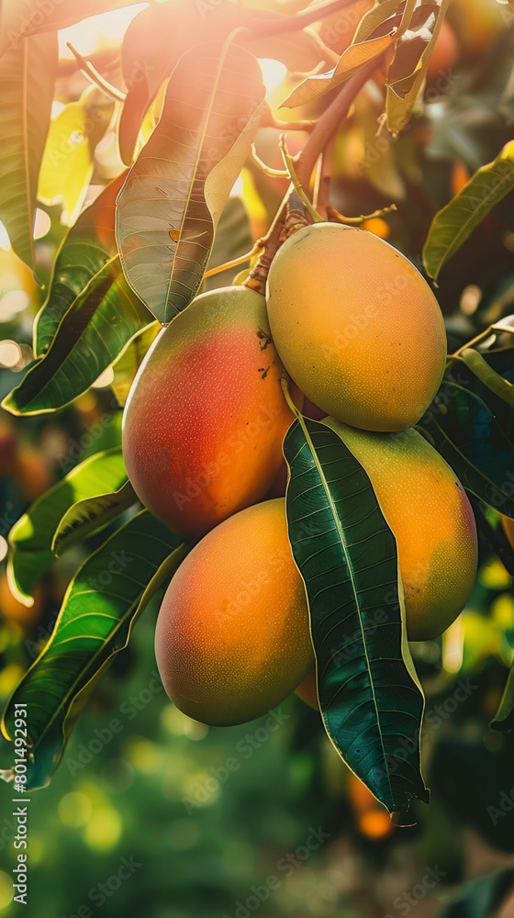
(1) What's the minimum gripper opening that fits around the cluster of mangoes seen at (240, 462)?
Solution: For the cluster of mangoes seen at (240, 462), the width is 158 millimeters.
(2) What would the cluster of mangoes seen at (240, 462) measure tip to tip?
Solution: Tip to tip, the cluster of mangoes seen at (240, 462) measures about 229 millimeters.
(3) Determine whether the yellow-green leaf seen at (183, 174) is wider than 60 millimeters. (Y/N)
Solution: N
